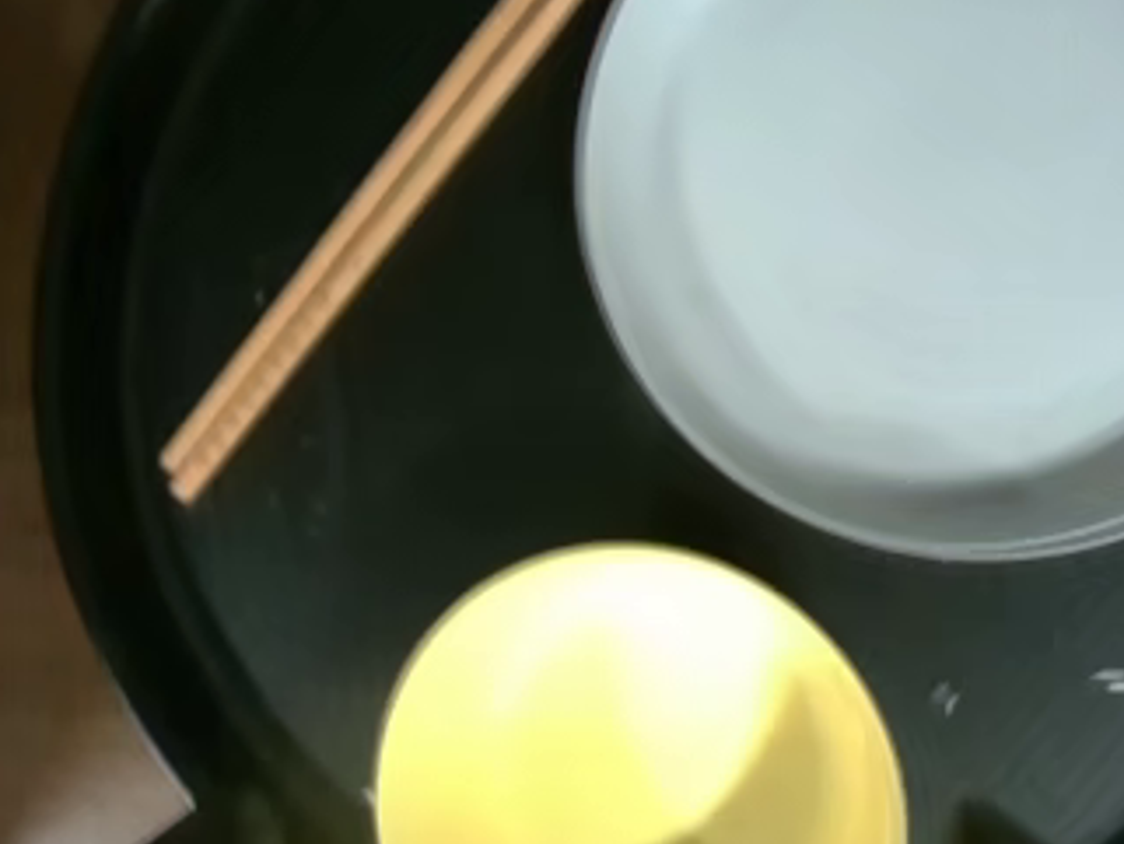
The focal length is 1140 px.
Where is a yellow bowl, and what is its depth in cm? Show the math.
Position in the image: (642, 775)
Endpoints: (379, 807), (905, 807)
Span in the image = 905 - 379 = 526 px
Real span ~ 12.1 cm
Distance = focal length * real span / span in the image = 1140 * 12.1 / 526 = 26.2 cm
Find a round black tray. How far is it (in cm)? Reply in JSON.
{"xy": [460, 450], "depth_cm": 31.3}
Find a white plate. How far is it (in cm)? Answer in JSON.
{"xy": [1006, 173], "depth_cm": 27.8}
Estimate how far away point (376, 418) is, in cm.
31.8
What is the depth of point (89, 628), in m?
0.317
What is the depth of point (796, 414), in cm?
28.8
